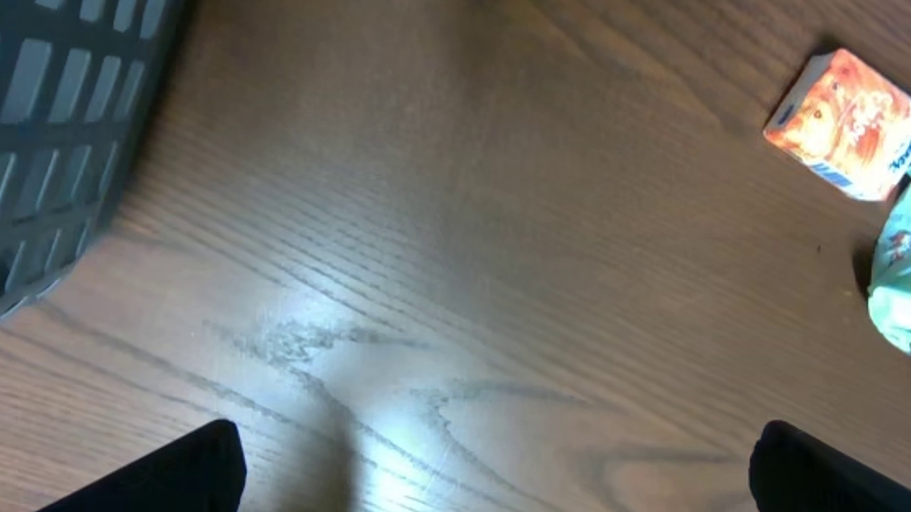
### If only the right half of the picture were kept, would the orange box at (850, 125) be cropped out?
No

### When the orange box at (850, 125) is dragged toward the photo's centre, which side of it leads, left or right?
Left

